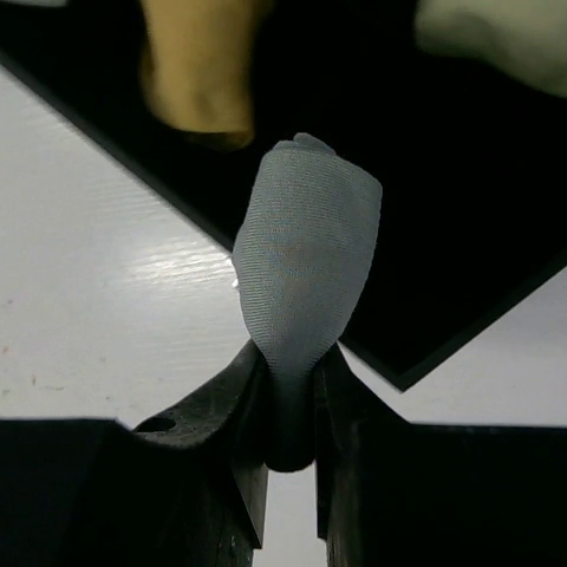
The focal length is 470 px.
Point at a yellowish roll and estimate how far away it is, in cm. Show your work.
Pixel: (199, 72)
Edges: (142, 75), (248, 75)
Apparent size = 248 - 142 = 106 px
True size: about 3.8 cm
Distance from the camera = focal length * true size / apparent size = 470 * 3.8 / 106 = 16.8 cm
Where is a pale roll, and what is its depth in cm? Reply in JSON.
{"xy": [539, 41], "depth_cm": 14.3}
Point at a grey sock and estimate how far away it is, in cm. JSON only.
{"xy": [305, 254], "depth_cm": 11.7}
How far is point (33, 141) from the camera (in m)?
0.24
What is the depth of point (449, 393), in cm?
25.5
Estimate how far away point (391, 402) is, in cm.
26.5
